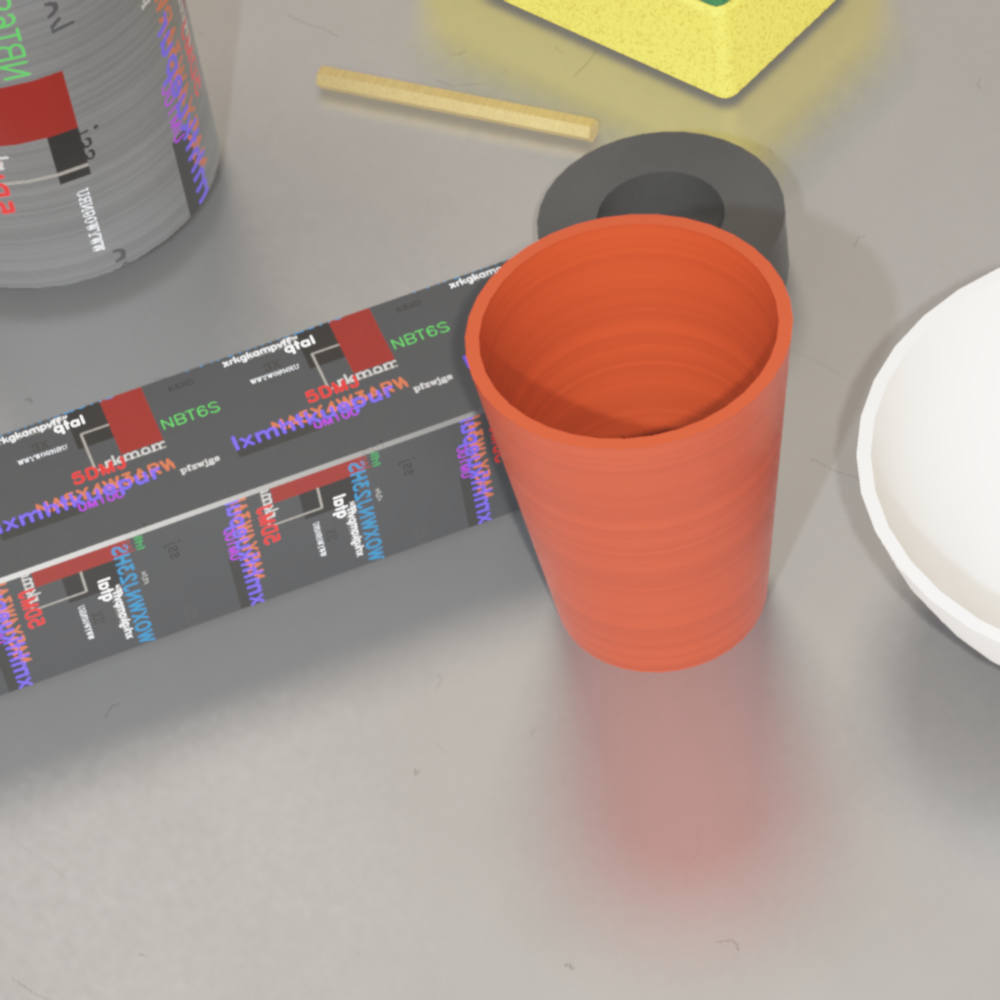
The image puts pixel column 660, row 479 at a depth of 0.73m.
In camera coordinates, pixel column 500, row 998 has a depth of 0.74m.
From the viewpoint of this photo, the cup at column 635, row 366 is 0.79m away.
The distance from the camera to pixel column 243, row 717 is 0.80m.
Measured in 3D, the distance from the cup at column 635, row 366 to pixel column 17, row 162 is 0.17m.
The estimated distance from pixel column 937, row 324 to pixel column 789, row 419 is 0.06m.
